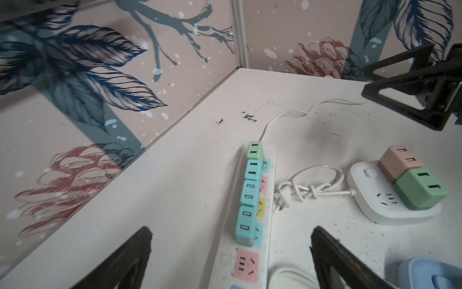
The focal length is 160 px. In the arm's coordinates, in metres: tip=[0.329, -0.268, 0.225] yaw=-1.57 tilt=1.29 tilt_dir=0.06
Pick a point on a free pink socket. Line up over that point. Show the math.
Free pink socket: pixel (246, 265)
Spot straight below the gripper: (259, 288)
Error right in the picture ≈ -0.013 m
Error up in the picture ≈ 0.022 m
Picture right, in the arm's axes = (cos(yaw), sin(yaw)) = (cos(-1.57), sin(-1.57)) = (0.001, -1.000)
Picture up, in the arm's axes = (-sin(yaw), cos(yaw)) = (1.000, 0.001)
Move = error right · picture right + error up · picture up = -0.013 · (0.001, -1.000) + 0.022 · (1.000, 0.001) = (0.022, 0.013) m
Target = tip + move = (0.329, -0.268) + (0.022, 0.013) = (0.351, -0.255) m
Distance to move = √(0.022² + 0.013²) = 0.026 m
Lined up already (within 0.02 m)? 0.026 ≥ 0.02, so no
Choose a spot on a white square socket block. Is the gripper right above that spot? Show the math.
White square socket block: pixel (390, 207)
Spot straight below the gripper: (259, 288)
Error right in the picture ≈ 0.213 m
Error up in the picture ≈ 0.077 m
Picture right, in the arm's axes = (cos(yaw), sin(yaw)) = (cos(-1.57), sin(-1.57)) = (0.001, -1.000)
Picture up, in the arm's axes = (-sin(yaw), cos(yaw)) = (1.000, 0.001)
Move = error right · picture right + error up · picture up = 0.213 · (0.001, -1.000) + 0.077 · (1.000, 0.001) = (0.077, -0.213) m
Target = tip + move = (0.329, -0.268) + (0.077, -0.213) = (0.406, -0.481) m
Distance to move = √(0.077² + (-0.213)²) = 0.226 m
Lined up (within 0.02 m)? 0.226 ≥ 0.02, so no
